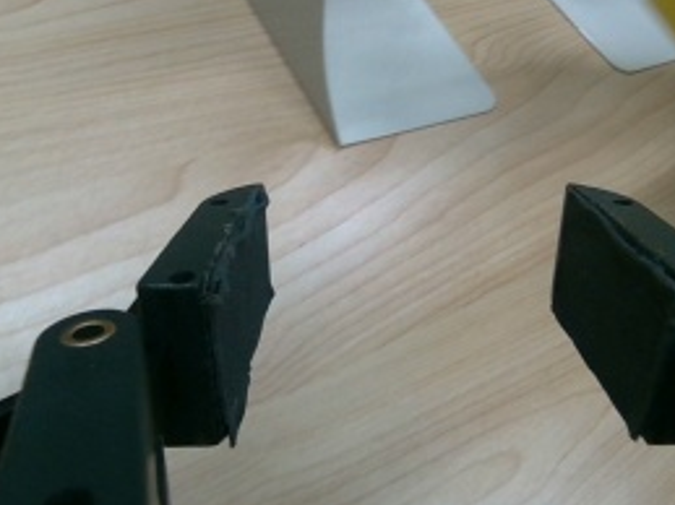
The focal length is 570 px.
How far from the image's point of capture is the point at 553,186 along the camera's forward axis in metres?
0.229

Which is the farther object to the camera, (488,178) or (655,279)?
(488,178)

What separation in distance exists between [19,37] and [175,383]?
0.179m

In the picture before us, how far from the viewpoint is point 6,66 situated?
19.7 centimetres

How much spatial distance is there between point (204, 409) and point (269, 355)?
8.6 cm

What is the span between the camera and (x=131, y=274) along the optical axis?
17.1 centimetres

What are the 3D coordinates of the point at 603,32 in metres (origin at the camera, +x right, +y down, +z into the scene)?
(0.145, -0.120, 0.296)

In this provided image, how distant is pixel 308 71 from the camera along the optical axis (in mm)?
215

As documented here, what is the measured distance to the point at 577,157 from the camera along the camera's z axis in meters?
0.242

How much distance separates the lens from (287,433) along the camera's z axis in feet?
0.518

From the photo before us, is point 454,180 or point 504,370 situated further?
point 454,180

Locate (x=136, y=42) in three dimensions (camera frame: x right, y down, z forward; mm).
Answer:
(-75, -79, 216)

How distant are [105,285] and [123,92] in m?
0.075

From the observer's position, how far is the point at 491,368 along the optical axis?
0.181 meters

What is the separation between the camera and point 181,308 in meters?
0.076

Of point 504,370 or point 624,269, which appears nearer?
point 624,269

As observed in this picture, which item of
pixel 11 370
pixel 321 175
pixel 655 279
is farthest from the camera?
pixel 321 175

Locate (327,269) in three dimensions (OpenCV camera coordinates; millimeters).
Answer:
(-3, 5, 186)

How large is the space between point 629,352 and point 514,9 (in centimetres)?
25.5

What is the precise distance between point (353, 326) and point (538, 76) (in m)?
0.165

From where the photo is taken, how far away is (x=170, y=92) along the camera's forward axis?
20.8cm

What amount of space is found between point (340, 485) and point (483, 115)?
16.3 cm

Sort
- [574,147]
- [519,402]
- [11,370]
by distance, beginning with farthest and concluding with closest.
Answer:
[574,147]
[519,402]
[11,370]
